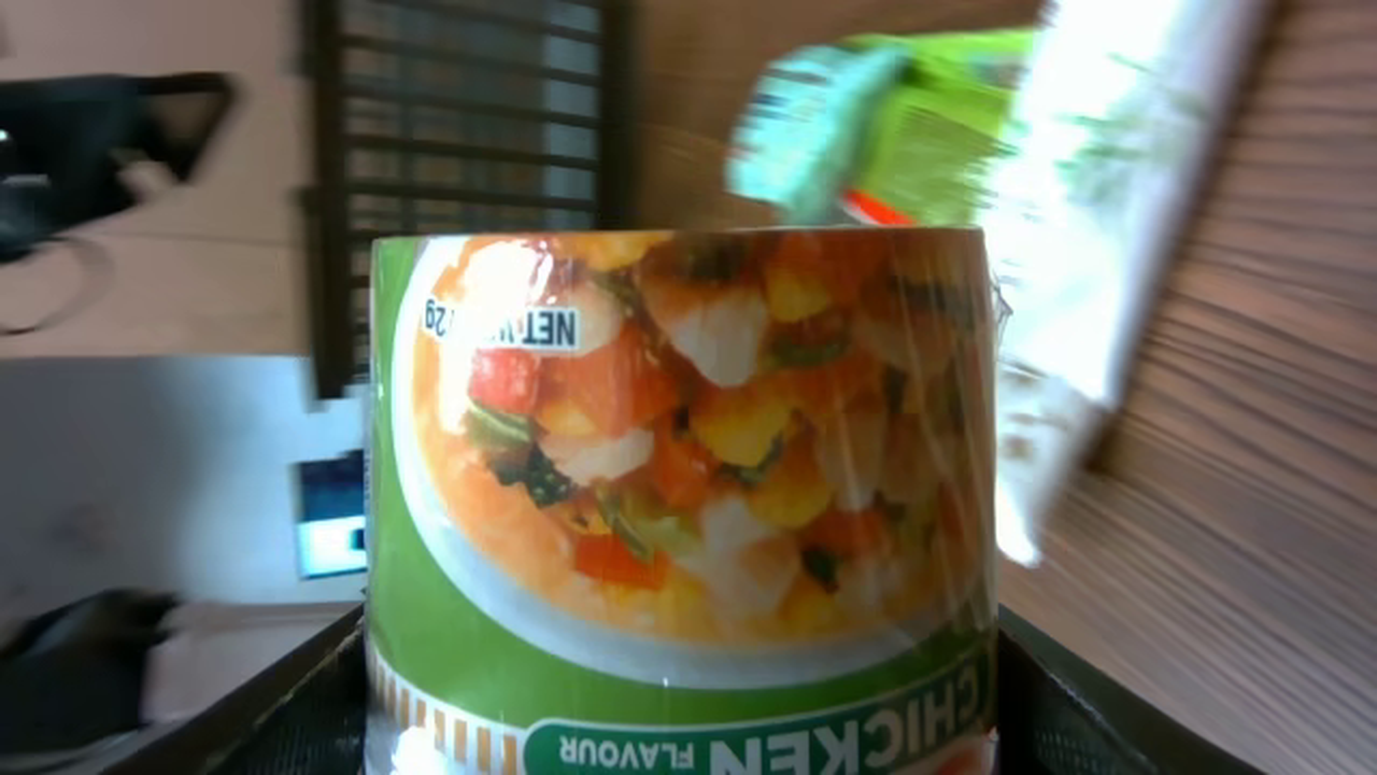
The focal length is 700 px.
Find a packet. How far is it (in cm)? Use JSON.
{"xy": [680, 459], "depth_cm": 5.8}
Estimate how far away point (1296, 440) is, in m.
0.19
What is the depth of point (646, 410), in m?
0.06
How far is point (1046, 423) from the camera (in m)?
0.23
